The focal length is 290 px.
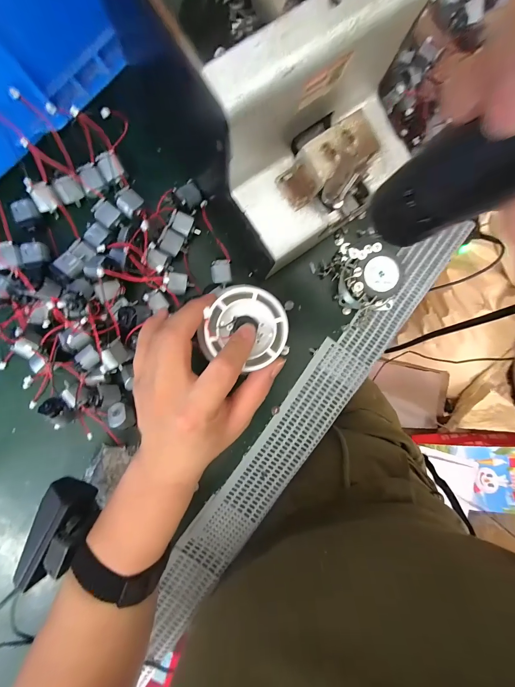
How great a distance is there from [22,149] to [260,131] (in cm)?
18.8

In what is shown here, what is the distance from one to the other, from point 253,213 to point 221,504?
25.5 cm

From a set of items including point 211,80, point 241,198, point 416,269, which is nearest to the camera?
point 211,80

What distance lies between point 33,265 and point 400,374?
0.997m

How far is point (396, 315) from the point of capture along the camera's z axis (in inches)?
11.26

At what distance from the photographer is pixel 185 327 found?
0.585 ft

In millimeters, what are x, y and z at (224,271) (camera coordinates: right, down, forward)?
(-29, -64, 259)

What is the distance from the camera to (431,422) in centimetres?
96.2

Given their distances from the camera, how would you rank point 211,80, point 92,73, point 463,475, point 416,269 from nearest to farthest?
point 211,80 < point 92,73 < point 416,269 < point 463,475

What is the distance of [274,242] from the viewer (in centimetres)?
19.7

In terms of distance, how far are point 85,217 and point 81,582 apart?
290mm

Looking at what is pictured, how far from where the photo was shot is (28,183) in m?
0.227

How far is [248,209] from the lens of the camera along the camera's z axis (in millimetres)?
193

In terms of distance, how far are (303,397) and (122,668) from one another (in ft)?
0.782

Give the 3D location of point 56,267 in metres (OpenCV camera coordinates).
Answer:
(-0.159, -0.060, 0.228)

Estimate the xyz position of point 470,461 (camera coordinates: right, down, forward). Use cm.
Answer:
(58.6, 32.4, 79.6)

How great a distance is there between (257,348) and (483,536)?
41.06 inches

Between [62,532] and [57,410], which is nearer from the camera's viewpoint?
[62,532]

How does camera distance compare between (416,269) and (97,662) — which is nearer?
(97,662)

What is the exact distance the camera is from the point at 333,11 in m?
0.129

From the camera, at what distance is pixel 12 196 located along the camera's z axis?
0.241 meters

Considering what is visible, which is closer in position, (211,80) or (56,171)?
(211,80)

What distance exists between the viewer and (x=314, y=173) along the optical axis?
0.176 metres
